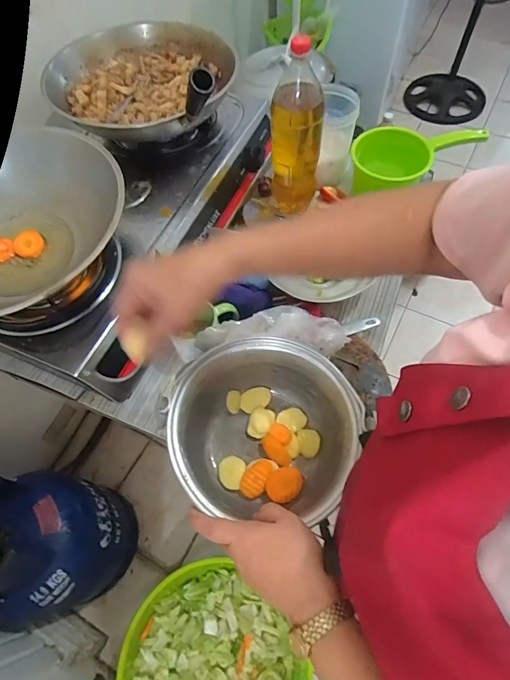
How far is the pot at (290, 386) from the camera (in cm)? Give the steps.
Opposite edges: (166, 429), (364, 429)
Actual span: about 25.5 cm
Span in the image = 364 - 166 = 198 px
Focal length: about 390 px
Depth = focal length * actual span / span in the image = 390 * 25.5 / 198 = 50.2 cm
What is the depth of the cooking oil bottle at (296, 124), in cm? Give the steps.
Opposite edges: (297, 33), (296, 214)
Actual span: about 33.1 cm
Span in the image = sqrt((297 - 296)^2 + (214 - 33)^2) = 181 px
Depth = focal length * actual span / span in the image = 390 * 33.1 / 181 = 71.3 cm
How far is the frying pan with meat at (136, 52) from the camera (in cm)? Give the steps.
Opposite edges: (40, 82), (232, 82)
Actual span: about 35.2 cm
Span in the image = 232 - 40 = 192 px
Depth = focal length * actual span / span in the image = 390 * 35.2 / 192 = 71.5 cm
